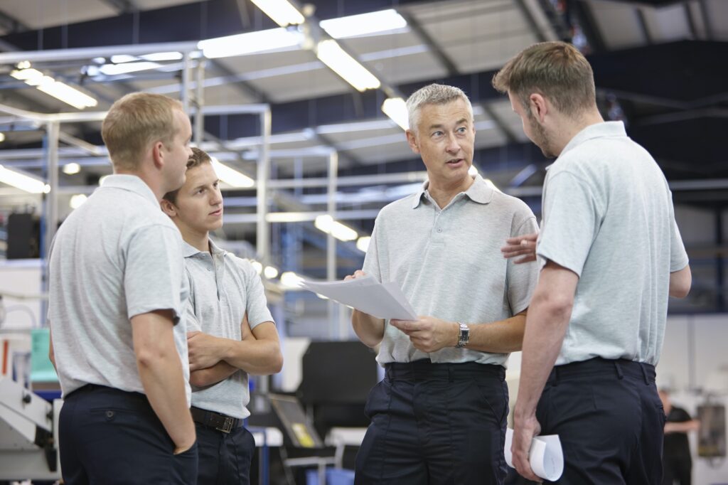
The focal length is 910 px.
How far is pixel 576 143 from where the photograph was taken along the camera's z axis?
2.13 metres

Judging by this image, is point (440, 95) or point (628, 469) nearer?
point (628, 469)

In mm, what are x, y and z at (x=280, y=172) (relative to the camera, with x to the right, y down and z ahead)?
(-1669, -1399, 18094)

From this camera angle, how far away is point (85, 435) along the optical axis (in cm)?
194

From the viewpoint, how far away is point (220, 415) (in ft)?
8.20

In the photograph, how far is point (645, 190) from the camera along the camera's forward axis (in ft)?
6.91

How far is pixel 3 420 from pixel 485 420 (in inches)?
84.8

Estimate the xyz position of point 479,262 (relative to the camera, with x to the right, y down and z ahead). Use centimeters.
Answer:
(31, 5, 246)

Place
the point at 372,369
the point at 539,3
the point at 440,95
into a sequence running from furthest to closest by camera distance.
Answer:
the point at 539,3
the point at 372,369
the point at 440,95

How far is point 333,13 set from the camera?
9406 mm

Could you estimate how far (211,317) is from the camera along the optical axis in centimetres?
260

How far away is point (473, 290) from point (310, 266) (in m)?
21.8

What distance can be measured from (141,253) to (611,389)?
1.08m

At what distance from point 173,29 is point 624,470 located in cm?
858

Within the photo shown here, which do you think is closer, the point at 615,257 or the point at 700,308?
the point at 615,257

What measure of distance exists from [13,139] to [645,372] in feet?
21.9

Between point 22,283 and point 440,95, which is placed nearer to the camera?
point 440,95

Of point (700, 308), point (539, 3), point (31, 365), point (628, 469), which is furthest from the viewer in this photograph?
point (700, 308)

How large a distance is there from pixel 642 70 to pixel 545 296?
9.97m

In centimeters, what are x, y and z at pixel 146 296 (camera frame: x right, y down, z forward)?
(-46, 12, 194)

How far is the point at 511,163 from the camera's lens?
1706 cm

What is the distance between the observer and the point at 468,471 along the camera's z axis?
229 cm

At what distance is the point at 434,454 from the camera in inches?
91.6
